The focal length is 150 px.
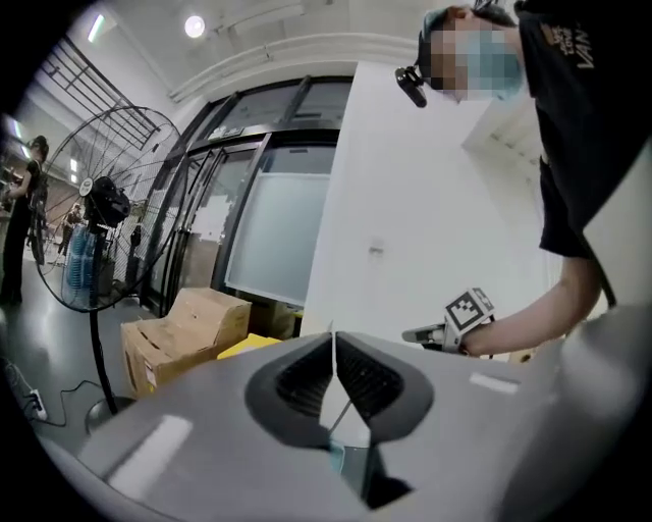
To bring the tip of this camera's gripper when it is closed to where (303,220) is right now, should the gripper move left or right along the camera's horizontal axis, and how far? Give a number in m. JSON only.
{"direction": "left", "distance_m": 0.244}

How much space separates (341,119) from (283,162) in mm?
843

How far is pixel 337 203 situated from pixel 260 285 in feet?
3.186

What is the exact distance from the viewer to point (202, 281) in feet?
4.439

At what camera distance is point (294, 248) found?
1.319m

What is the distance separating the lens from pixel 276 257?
132.9cm

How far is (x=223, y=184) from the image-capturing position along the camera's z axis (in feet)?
5.050

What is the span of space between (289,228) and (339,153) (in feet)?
2.490

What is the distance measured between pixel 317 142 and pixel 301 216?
101.8cm

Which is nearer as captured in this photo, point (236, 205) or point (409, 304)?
point (409, 304)

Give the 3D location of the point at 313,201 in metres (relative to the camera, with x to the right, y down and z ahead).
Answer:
(-0.149, -0.538, 1.372)

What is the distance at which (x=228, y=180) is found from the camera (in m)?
1.538

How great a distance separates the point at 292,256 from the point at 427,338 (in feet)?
3.895

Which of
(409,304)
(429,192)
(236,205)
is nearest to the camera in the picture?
(409,304)

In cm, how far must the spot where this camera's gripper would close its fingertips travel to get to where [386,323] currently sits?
87.1

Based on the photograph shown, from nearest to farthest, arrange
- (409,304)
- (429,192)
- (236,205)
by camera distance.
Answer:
1. (409,304)
2. (429,192)
3. (236,205)

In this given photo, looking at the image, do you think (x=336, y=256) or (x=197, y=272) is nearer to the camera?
(x=336, y=256)

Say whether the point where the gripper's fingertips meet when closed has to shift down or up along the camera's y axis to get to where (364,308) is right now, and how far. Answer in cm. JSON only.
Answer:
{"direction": "down", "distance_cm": 23.6}

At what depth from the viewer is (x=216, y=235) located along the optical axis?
139.7 cm

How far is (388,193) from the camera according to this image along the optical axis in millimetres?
974

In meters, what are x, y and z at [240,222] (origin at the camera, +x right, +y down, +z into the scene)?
(-0.894, -0.370, 1.412)

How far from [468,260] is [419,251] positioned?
1.314ft

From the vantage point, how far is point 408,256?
900 millimetres

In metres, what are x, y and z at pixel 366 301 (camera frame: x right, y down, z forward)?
(0.218, 0.248, 0.876)

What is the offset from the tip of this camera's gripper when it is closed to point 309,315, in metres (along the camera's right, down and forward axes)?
(-0.126, 0.277, 0.756)

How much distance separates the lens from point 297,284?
4.160 feet
